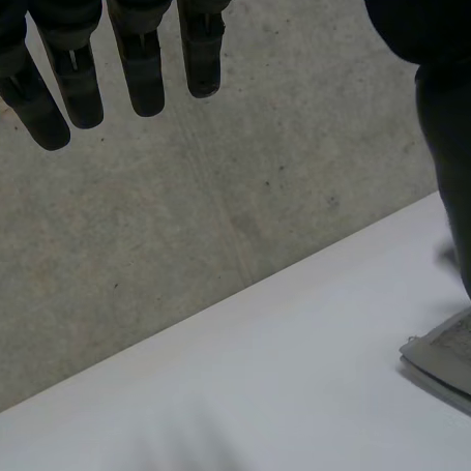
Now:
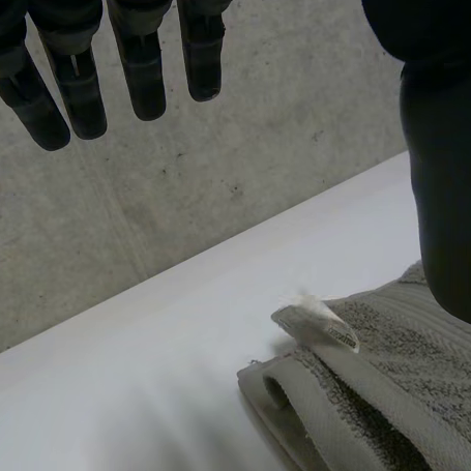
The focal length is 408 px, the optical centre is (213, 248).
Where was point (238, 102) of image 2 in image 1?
[334, 118]
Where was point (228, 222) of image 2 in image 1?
[325, 231]
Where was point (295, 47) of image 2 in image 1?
[386, 64]
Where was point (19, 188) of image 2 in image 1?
[143, 200]
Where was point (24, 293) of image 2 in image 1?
[144, 295]
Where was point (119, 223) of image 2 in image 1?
[227, 231]
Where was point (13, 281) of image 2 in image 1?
[136, 283]
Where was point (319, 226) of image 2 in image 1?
[426, 232]
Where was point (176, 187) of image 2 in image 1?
[278, 198]
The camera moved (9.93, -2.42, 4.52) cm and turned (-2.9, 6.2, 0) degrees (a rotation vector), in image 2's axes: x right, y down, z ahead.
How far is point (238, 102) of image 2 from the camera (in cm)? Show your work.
Match in image 1: (334, 118)
Lens distortion: small
Corrected for the turn = (334, 118) rotated by (2.9, -6.2, 0) degrees = (289, 99)
Parallax in x = 289 - 238 = 51 px
Pixels from centre = 289 - 213 = 76 px
Depth = (focal length * move right - pixels from centre * move ahead) / parallax = (408 * 9.93 - 76 * 4.52) / 51 = (4051.44 - 343.52) / 51 = 3707.92 / 51 = 72.7 cm
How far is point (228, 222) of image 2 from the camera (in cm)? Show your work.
Match in image 1: (325, 231)
Lens distortion: small
Corrected for the turn = (325, 231) rotated by (2.9, -6.2, 0) degrees = (279, 211)
Parallax in x = 279 - 228 = 51 px
Pixels from centre = 279 - 213 = 66 px
Depth = (focal length * move right - pixels from centre * move ahead) / parallax = (408 * 9.93 - 66 * 4.52) / 51 = (4051.44 - 298.32) / 51 = 3753.12 / 51 = 73.6 cm
